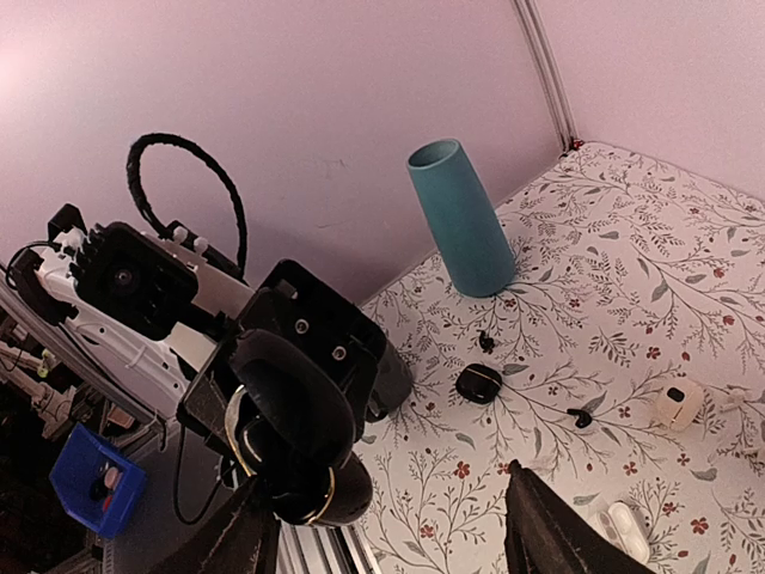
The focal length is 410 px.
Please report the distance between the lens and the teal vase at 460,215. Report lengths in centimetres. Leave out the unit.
48.6
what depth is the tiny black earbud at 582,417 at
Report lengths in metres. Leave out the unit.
0.368
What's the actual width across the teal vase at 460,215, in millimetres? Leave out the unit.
83
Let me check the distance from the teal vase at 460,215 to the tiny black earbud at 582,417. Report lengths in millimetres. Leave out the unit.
273
